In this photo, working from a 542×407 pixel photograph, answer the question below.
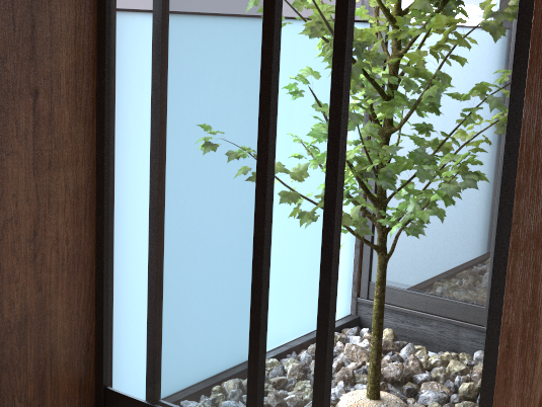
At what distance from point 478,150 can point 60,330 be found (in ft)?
6.35

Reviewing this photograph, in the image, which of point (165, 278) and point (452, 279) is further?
point (452, 279)

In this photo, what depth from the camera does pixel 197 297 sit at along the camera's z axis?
3.10m

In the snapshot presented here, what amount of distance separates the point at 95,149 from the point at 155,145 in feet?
0.92

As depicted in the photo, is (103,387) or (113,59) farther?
(103,387)

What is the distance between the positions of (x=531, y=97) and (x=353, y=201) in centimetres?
167

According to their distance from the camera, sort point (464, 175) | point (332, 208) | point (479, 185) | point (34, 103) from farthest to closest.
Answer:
point (479, 185) > point (464, 175) > point (34, 103) > point (332, 208)

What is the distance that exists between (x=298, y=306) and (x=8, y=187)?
1.04m

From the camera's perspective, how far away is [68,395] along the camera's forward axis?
3.33 meters

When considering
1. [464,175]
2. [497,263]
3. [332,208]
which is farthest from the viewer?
[464,175]

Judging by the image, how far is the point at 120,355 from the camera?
3364 millimetres

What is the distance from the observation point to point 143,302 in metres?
3.26

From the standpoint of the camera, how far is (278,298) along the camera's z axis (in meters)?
2.97

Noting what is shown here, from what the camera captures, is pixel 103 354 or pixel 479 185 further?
pixel 479 185

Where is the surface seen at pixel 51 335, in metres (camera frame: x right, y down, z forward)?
(-0.80, 0.48, 3.22)

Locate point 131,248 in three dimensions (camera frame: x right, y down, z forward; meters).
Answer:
(-0.51, 0.16, 3.25)

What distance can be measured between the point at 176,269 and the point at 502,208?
1187 mm

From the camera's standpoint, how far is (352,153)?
142 inches

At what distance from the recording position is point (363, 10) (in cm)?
368

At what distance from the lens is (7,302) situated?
3.02 metres

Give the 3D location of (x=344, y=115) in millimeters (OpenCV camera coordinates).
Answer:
(221, -264, 2734)

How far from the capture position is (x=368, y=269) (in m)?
5.09

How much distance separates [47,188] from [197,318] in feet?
2.28
